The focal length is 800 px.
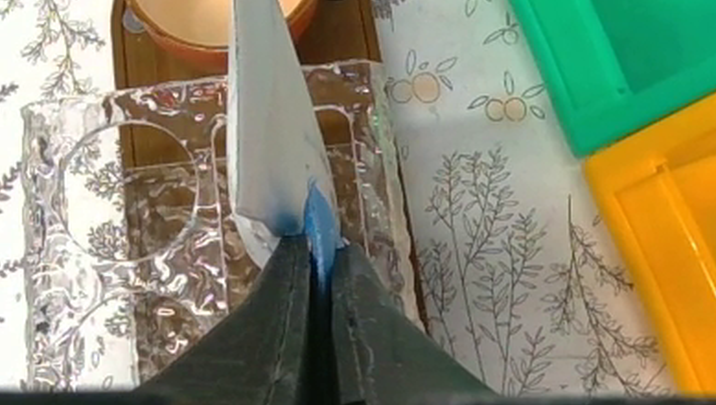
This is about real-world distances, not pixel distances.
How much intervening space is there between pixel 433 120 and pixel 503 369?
0.099 meters

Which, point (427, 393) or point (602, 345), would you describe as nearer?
point (427, 393)

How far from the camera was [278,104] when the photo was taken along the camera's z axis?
5.77 inches

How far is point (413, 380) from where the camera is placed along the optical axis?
0.084 m

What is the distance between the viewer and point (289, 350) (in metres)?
0.093

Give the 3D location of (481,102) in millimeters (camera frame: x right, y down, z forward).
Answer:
(49, -41, 321)

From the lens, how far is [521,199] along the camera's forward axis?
0.313 metres

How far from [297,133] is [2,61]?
0.732 ft

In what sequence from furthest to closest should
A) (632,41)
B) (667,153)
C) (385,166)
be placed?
(632,41) → (667,153) → (385,166)

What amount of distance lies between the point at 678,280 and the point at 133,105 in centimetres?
18.3

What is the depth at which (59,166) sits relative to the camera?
208mm

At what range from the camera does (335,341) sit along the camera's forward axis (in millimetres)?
99

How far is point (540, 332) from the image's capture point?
0.303 metres

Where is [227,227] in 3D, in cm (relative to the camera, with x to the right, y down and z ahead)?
(-3.3, 0.6, 20.2)

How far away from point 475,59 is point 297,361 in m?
0.253

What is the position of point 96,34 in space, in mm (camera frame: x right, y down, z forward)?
(-110, -70, 326)

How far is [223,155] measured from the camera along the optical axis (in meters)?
0.206

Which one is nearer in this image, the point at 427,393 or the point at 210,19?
the point at 427,393

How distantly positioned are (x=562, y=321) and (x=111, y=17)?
8.12 inches

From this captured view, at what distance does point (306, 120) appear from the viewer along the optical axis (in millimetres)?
156

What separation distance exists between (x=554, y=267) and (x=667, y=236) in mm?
50

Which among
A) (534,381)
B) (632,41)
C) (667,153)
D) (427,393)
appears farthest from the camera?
(632,41)
